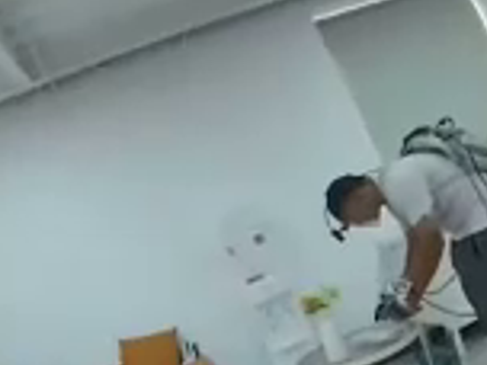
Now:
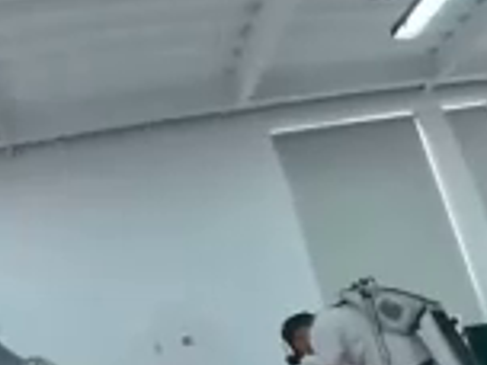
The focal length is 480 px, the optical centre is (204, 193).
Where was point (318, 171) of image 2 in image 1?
[369, 51]
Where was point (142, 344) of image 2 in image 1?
[214, 250]
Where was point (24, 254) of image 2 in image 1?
[87, 182]
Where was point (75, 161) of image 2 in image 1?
[120, 83]
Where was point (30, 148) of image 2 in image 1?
[74, 79]
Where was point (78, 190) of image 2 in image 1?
[128, 110]
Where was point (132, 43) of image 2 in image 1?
out of view
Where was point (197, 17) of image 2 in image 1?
out of view
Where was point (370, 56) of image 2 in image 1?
out of view
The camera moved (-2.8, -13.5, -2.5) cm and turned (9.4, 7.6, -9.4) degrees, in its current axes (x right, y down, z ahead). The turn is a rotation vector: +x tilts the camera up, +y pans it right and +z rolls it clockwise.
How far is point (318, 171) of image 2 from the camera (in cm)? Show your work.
Match in image 1: (369, 51)
Lens distortion: too large to triangulate
Depth ≈ 388.1 cm
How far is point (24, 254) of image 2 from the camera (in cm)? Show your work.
Match in image 1: (87, 182)
Lens distortion: too large to triangulate
Depth ≈ 319.9 cm
